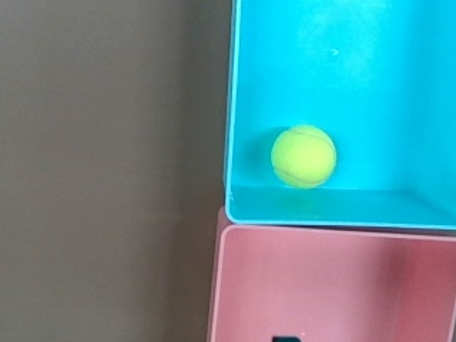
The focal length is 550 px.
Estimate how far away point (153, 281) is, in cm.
64.8
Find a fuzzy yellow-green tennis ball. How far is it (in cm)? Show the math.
Position in the image: (304, 156)
Opposite edges: (271, 156), (335, 156)
Size in pixels = 335 − 271 = 64 px
Actual size ≈ 6.4 cm
Distance from the camera = focal length × actual size ÷ size in pixels = 550 × 6.4 ÷ 64 = 55.0 cm
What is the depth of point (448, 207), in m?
0.555
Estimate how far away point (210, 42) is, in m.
0.593
